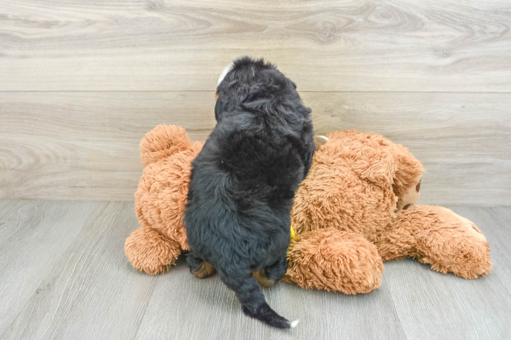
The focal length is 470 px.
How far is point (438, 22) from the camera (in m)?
0.71
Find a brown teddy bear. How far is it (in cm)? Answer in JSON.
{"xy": [323, 213], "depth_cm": 64.3}
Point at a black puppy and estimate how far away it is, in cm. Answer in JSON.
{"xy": [249, 184], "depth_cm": 55.2}
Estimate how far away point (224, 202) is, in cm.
55.1
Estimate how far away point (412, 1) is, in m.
0.70
